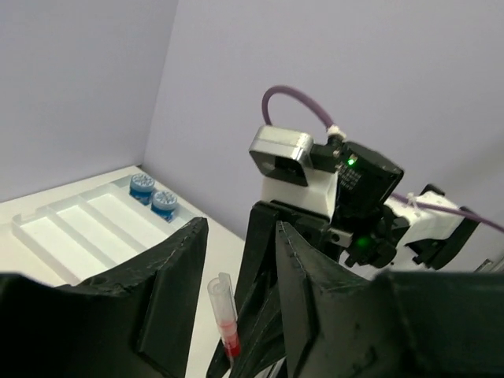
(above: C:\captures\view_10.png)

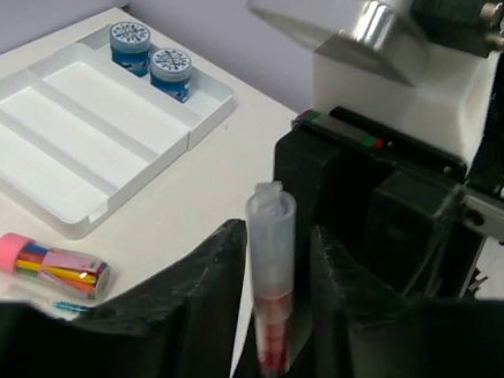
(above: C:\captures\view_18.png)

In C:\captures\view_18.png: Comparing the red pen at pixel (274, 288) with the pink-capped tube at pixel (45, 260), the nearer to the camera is the red pen.
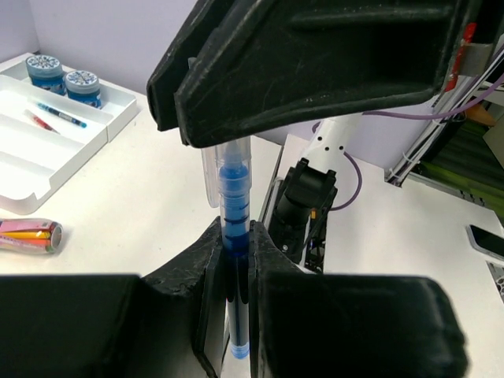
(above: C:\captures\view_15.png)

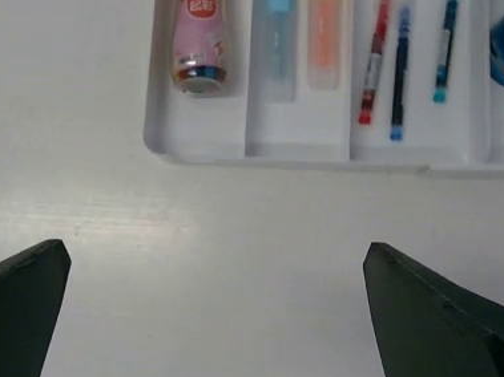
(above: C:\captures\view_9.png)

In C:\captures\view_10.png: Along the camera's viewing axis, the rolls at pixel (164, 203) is 32.1 inches out.
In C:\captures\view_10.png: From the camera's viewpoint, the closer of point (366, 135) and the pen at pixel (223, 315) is the pen at pixel (223, 315).
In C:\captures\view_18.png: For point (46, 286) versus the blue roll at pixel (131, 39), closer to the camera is point (46, 286).
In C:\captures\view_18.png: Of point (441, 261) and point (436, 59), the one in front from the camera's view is point (436, 59).
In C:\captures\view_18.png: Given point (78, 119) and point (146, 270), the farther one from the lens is point (78, 119).
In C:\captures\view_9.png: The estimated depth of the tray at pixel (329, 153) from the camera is 16.7 inches.
